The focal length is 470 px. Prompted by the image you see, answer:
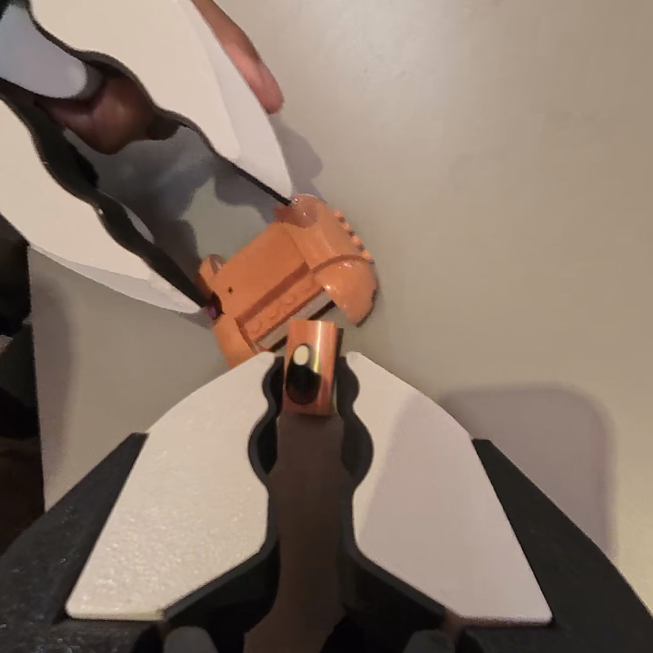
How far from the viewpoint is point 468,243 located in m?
0.160

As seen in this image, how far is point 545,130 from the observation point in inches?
6.41

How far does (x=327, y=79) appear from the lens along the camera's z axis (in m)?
0.223

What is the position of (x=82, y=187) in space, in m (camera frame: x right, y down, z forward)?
(-0.077, -0.042, 0.153)

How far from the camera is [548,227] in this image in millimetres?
150

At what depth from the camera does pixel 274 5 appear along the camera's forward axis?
0.262 meters

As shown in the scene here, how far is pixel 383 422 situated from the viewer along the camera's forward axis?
0.098 meters

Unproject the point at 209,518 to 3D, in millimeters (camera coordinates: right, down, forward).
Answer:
(-19, 32, 73)

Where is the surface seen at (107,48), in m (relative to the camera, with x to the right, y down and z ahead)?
(-0.060, -0.073, 0.137)

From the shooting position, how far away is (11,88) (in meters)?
0.168

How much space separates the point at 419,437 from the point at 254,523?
3.9 cm

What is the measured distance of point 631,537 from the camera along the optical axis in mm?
109

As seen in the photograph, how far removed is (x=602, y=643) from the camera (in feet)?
0.187
